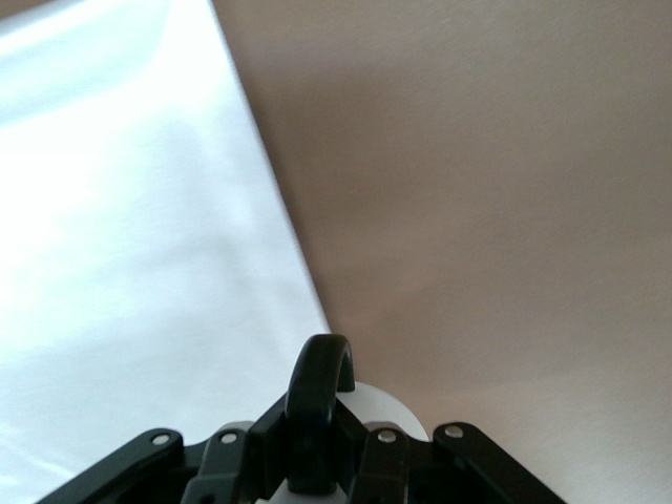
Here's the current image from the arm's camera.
The actual distance between the spot at (522,286) and the spot at (470,338) is close to 47 millimeters.
In this image, the depth of the spot at (507,436) is roughly 294 millimeters.
The depth of the spot at (54,312) is 276 millimeters.
The spot at (395,51) has a depth from the camera of 198 millimeters.
